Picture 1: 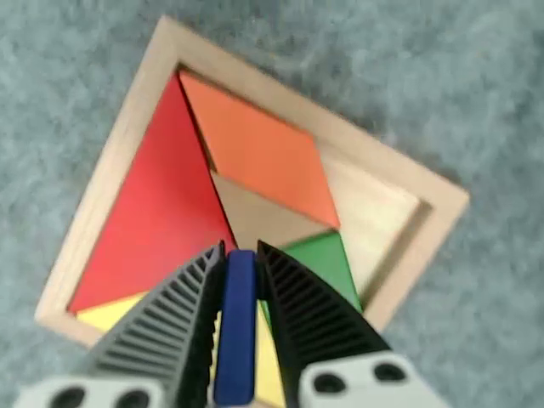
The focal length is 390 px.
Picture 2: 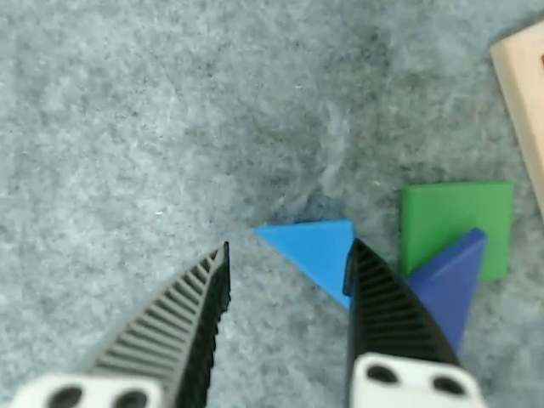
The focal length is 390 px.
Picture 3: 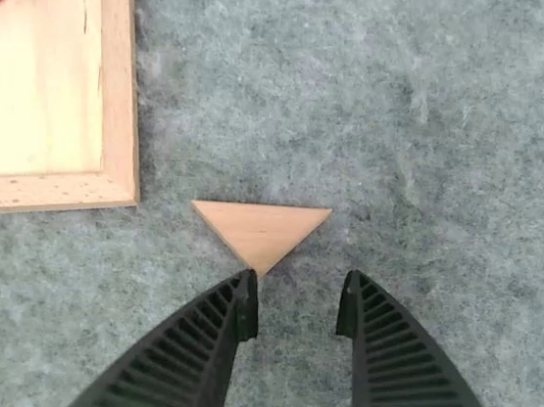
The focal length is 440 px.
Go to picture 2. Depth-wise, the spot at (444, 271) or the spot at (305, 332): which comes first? Going with the spot at (444, 271).
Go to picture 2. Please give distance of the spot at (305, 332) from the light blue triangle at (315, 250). Around 1.5 inches, point to point.
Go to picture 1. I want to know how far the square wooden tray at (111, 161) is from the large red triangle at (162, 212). Roughly 0.9 inches.
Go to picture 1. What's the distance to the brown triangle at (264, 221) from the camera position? It's 5.2 inches away.
